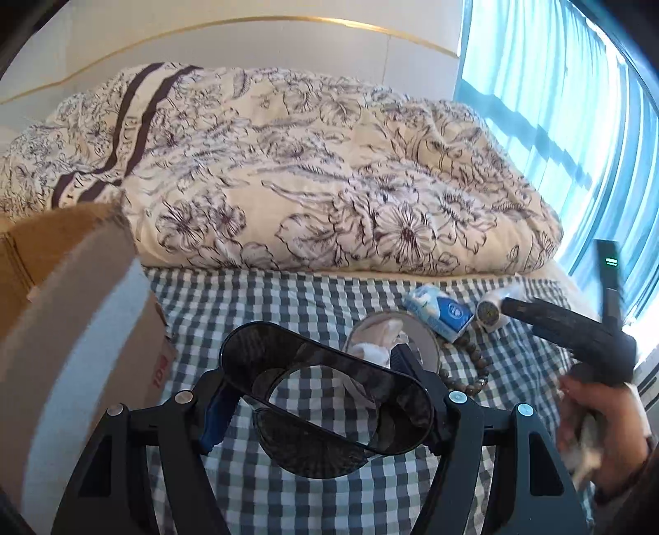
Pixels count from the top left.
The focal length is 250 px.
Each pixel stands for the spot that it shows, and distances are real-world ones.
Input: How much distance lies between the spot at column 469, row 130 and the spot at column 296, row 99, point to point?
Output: About 15.2 in, straight-line.
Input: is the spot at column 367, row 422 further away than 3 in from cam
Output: Yep
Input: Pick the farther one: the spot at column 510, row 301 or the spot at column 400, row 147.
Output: The spot at column 400, row 147 is the farther one.
